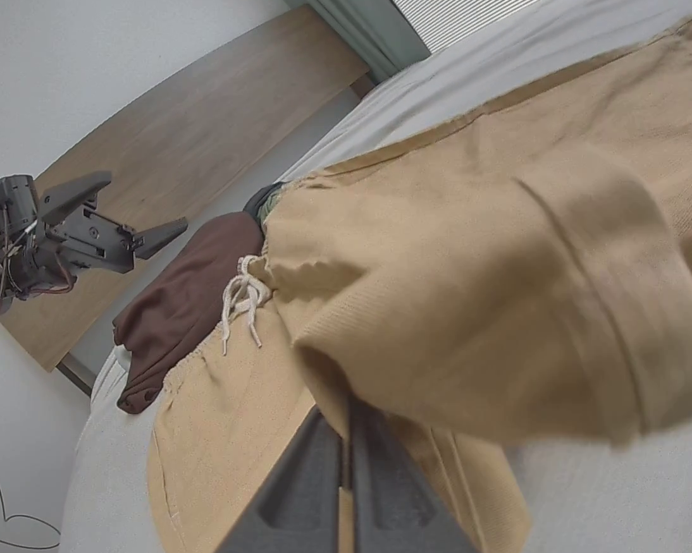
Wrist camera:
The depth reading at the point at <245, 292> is 320 millimetres.
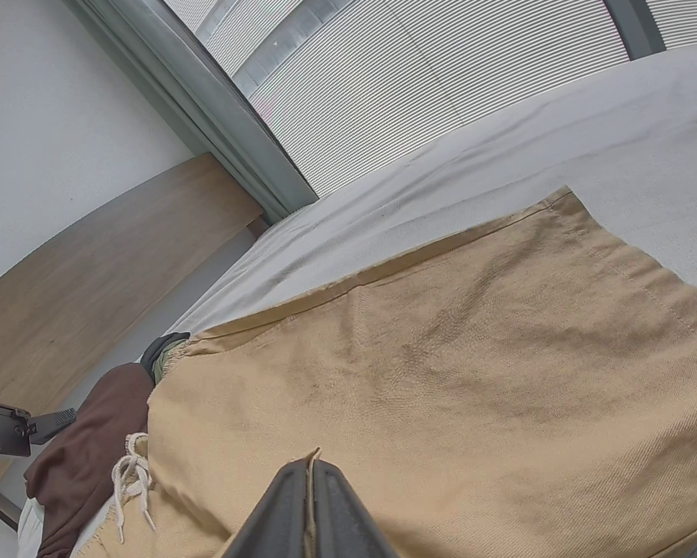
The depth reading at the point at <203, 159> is 1149 millimetres.
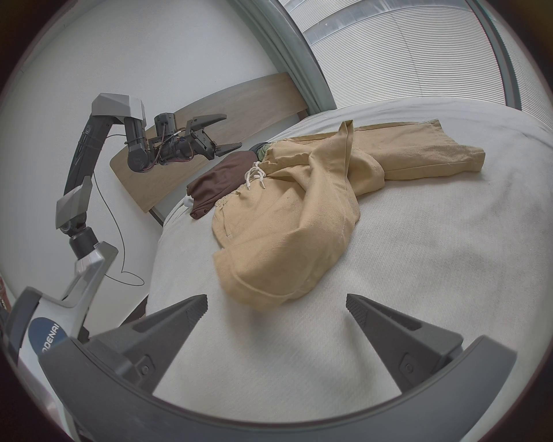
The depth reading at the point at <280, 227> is 180 millimetres.
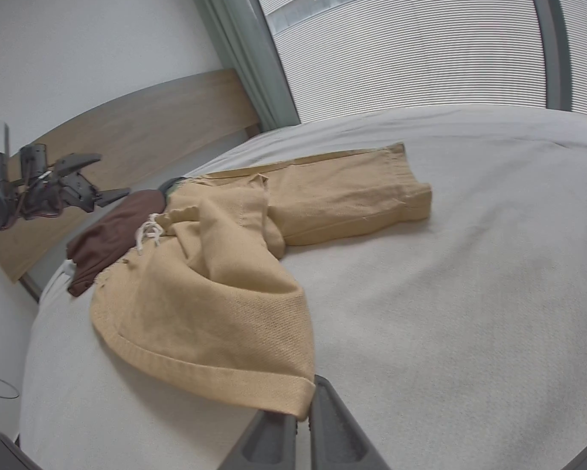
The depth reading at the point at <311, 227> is 198 millimetres.
